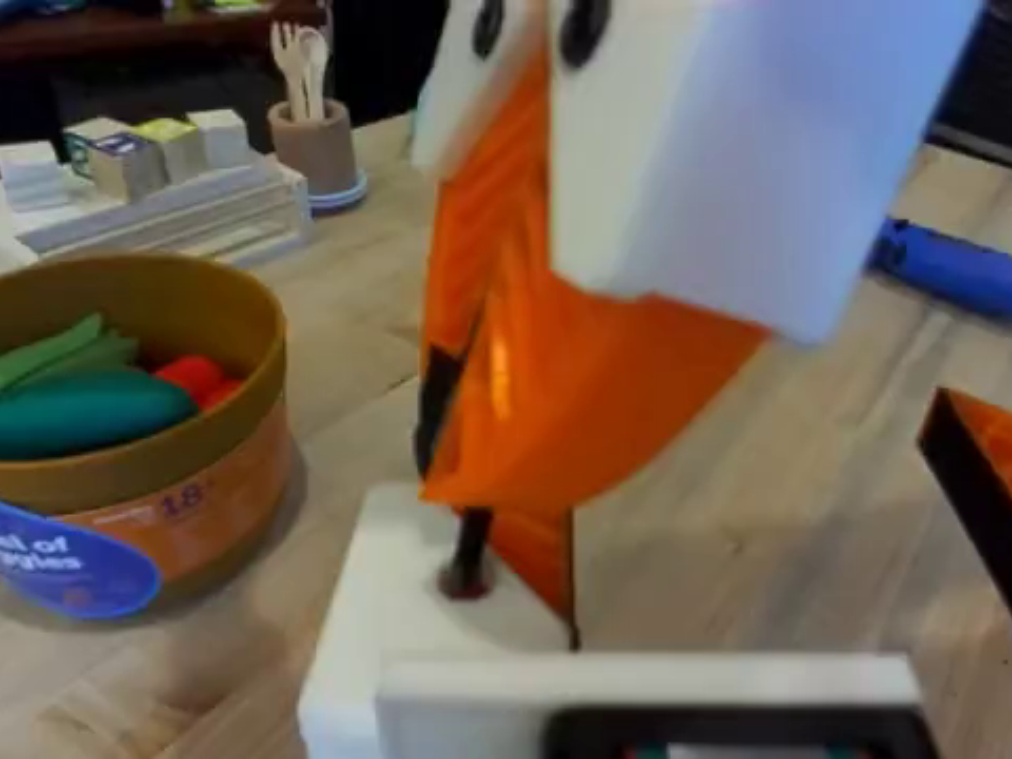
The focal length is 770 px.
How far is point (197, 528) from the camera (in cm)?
29.0
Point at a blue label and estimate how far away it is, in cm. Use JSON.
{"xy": [70, 568], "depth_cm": 27.4}
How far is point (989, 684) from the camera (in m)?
0.33
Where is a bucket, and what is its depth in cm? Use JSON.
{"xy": [117, 528], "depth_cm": 26.7}
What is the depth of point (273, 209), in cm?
53.5
